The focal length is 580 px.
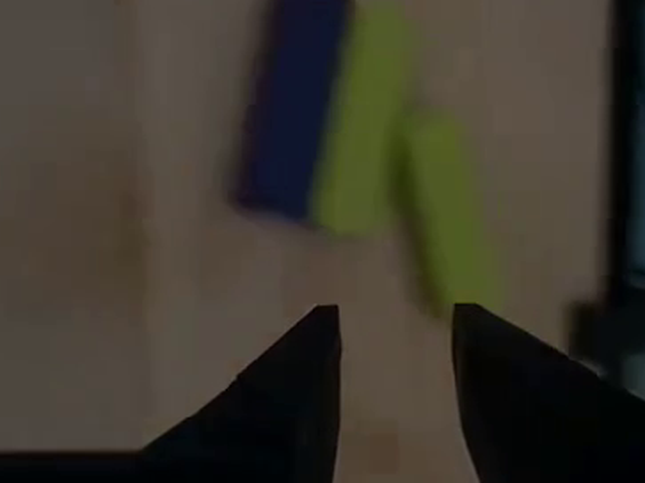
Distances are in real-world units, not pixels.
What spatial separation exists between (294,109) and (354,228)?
0.045 m

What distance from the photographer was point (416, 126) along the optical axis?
209mm

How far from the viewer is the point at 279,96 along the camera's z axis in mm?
182

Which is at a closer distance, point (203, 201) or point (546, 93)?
point (203, 201)

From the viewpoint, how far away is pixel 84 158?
6.91 inches

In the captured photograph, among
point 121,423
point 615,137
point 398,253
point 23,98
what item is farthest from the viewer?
point 615,137

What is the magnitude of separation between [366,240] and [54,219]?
0.105 m

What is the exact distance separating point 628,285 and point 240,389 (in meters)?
0.253

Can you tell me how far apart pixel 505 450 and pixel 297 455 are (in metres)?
0.033

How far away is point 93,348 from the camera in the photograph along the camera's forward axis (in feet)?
0.598

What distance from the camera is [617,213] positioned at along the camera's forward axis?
264 millimetres

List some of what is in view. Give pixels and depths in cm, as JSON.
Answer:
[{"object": "purple block", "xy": [294, 93], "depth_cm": 18.3}]

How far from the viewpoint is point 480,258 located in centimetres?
22.4

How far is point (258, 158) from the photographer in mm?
181

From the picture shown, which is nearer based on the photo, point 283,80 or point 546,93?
point 283,80

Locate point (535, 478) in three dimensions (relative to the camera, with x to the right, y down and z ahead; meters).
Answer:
(0.027, 0.030, 0.071)

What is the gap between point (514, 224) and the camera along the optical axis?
241 mm

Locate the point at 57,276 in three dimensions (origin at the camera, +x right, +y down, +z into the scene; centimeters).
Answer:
(-8.0, 1.0, 17.6)
